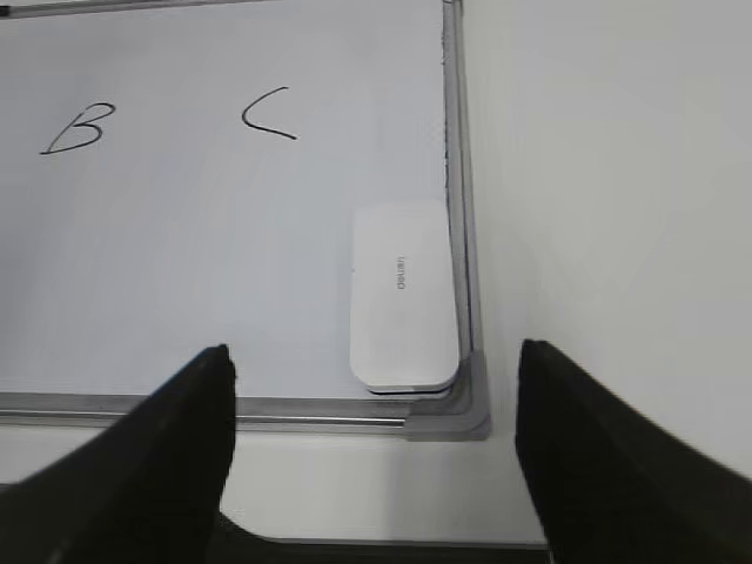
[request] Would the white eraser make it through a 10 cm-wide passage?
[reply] Yep.
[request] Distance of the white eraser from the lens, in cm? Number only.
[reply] 34.5
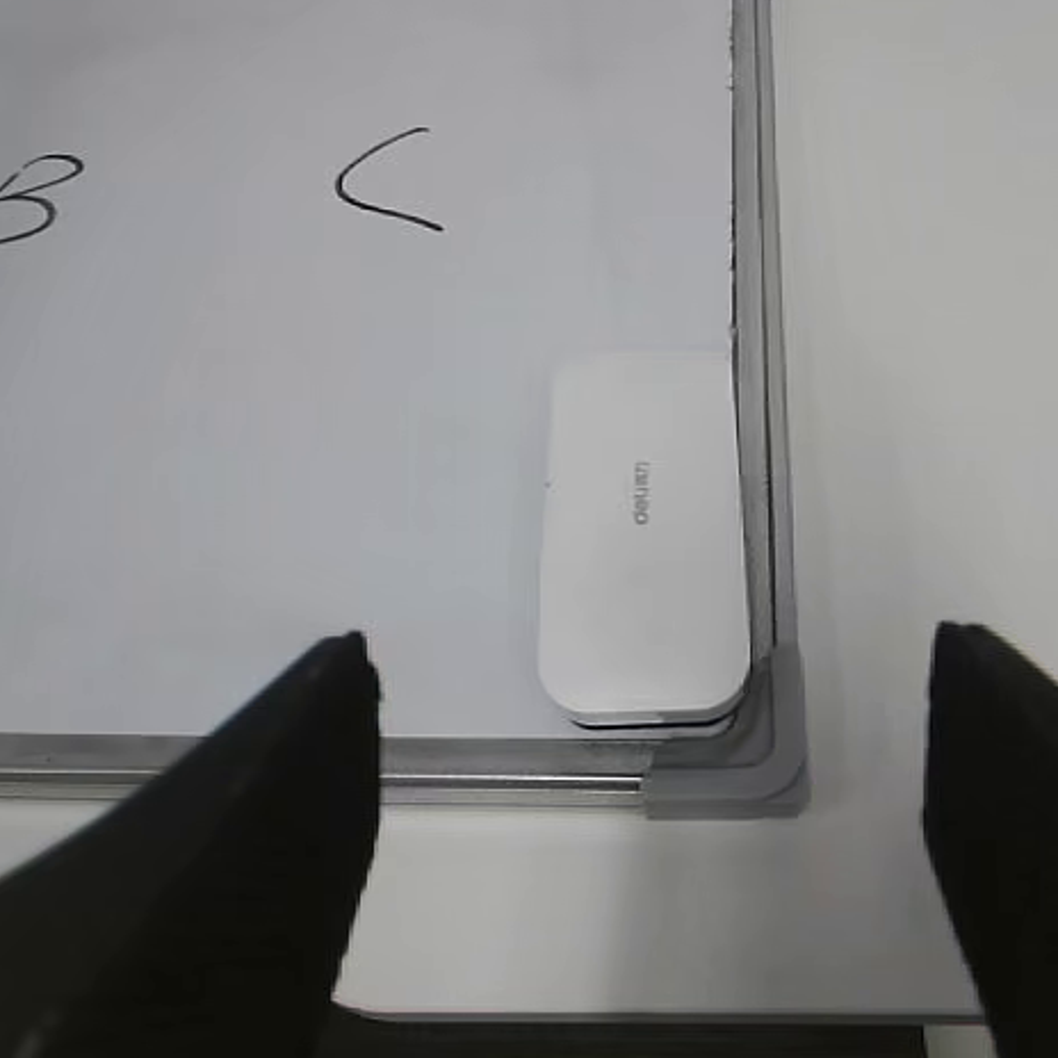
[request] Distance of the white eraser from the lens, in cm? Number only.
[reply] 33.8
